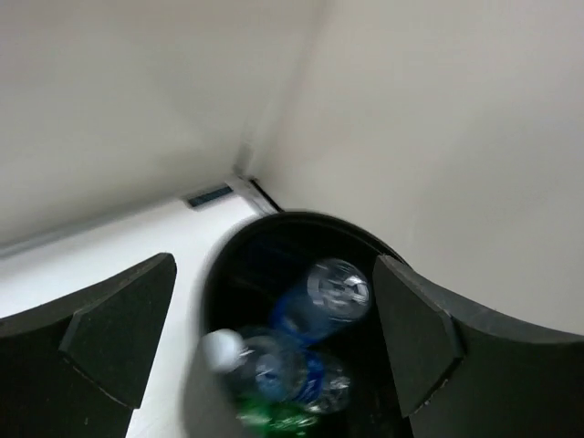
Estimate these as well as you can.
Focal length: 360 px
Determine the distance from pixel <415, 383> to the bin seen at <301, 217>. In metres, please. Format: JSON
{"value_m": 0.268}
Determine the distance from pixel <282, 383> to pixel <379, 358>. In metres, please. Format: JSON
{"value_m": 0.114}
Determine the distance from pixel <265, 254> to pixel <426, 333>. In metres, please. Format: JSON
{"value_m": 0.298}
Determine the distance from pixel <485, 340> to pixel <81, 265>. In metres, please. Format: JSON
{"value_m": 0.568}
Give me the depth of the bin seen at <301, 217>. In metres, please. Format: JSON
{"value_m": 0.362}
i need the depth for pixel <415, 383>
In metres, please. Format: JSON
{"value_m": 0.100}
